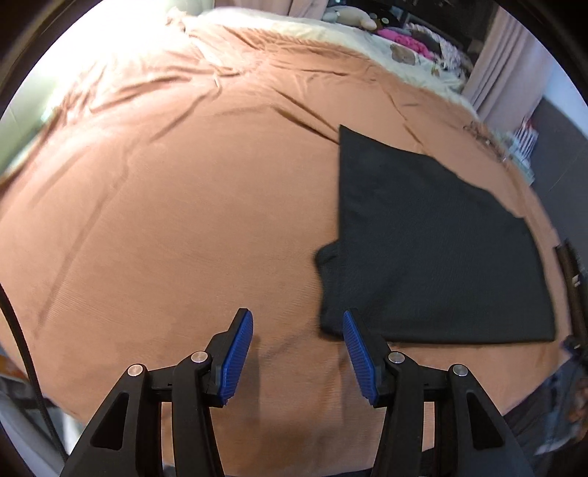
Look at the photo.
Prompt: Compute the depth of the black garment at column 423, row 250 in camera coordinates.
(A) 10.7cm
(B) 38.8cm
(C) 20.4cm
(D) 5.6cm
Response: (C) 20.4cm

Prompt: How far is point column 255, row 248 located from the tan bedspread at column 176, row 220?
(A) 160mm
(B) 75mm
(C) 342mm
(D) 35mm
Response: (B) 75mm

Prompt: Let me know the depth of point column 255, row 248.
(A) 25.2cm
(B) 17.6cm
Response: (B) 17.6cm

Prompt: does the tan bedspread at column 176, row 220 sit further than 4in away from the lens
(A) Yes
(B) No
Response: (A) Yes

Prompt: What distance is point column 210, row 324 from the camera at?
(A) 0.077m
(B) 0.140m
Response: (B) 0.140m

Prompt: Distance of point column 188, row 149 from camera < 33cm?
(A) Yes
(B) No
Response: (A) Yes

